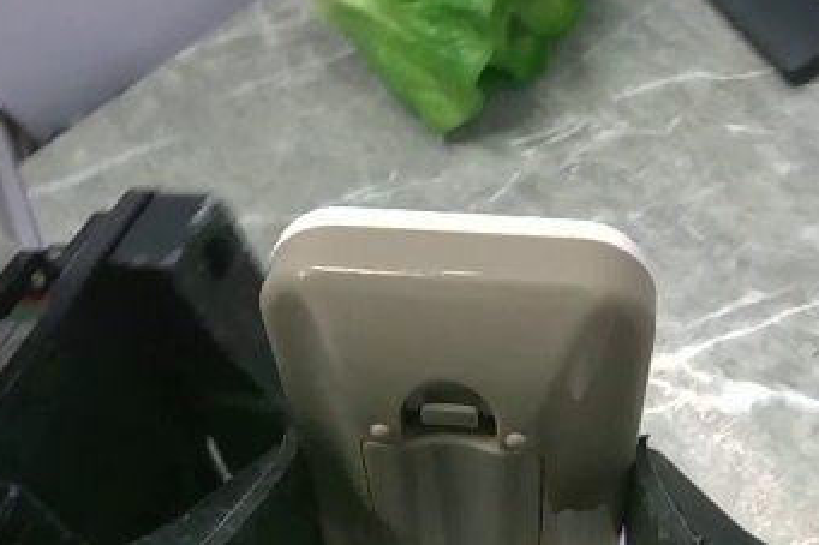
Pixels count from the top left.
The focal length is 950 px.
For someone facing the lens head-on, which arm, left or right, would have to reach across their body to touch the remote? right
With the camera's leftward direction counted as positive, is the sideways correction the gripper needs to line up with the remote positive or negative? negative
